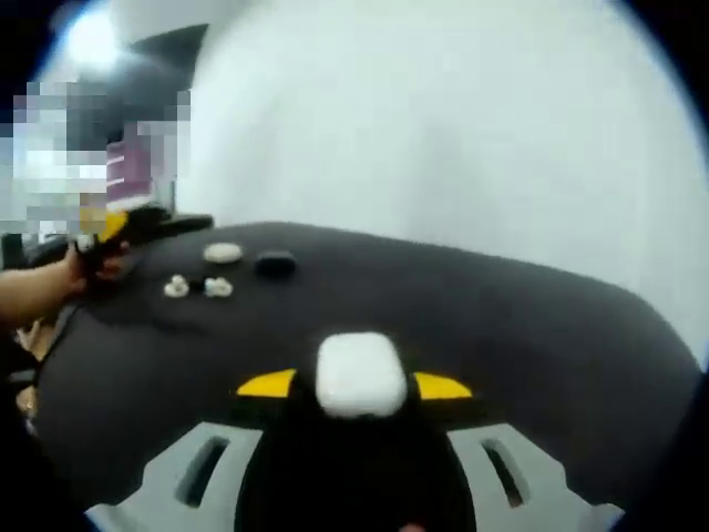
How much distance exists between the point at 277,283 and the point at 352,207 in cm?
43.7

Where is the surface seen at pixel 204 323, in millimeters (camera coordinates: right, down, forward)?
(-126, 47, 162)

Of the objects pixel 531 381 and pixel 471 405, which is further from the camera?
pixel 531 381

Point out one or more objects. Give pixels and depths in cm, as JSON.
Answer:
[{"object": "white charging case", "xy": [358, 374], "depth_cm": 9.6}, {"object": "black table", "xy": [532, 333], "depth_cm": 15.7}, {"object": "black case", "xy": [275, 264], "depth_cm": 28.8}]

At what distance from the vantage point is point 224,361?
0.123 meters

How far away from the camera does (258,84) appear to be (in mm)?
729

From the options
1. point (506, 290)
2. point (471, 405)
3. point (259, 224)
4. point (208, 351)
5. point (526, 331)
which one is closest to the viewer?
point (471, 405)

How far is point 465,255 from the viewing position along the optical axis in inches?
16.89

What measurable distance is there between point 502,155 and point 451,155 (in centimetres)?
12.0

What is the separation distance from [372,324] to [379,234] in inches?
18.16

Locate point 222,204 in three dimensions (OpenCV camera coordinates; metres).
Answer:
(-0.711, -0.334, 1.072)

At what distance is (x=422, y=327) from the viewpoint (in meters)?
0.178

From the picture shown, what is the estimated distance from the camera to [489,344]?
15.0 centimetres

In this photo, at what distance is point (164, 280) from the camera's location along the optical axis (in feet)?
0.777

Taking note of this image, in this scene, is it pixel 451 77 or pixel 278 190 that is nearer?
pixel 451 77

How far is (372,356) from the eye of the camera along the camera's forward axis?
4.20 inches

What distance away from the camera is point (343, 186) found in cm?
64.3

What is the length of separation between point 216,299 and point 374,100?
1.976ft
